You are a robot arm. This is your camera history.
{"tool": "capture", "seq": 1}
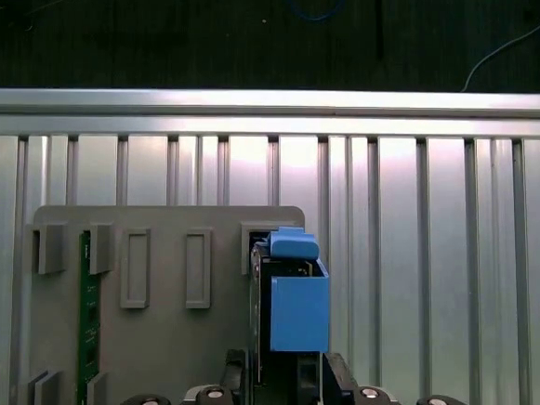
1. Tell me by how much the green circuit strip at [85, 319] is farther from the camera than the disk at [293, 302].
12.0 centimeters
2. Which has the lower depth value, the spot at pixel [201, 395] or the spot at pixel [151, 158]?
the spot at pixel [201, 395]
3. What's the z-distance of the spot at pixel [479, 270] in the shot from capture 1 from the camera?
29.2 centimeters
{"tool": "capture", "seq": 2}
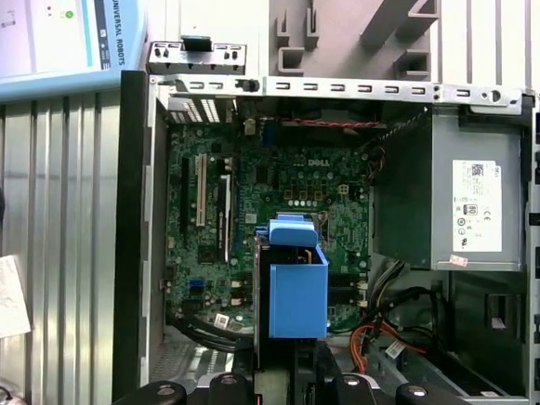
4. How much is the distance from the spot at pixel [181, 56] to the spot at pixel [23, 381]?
43.1 centimeters
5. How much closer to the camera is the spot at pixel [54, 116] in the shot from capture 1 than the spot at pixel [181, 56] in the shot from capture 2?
4.8 centimeters
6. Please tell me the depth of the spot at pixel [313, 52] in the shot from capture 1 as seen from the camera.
114.0 centimeters
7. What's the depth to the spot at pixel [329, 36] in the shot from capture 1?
114.8 centimeters
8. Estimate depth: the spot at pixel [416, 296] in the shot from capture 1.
29.0 centimeters
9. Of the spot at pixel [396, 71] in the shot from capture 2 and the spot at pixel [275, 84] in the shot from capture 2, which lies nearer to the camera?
the spot at pixel [275, 84] in the shot from capture 2
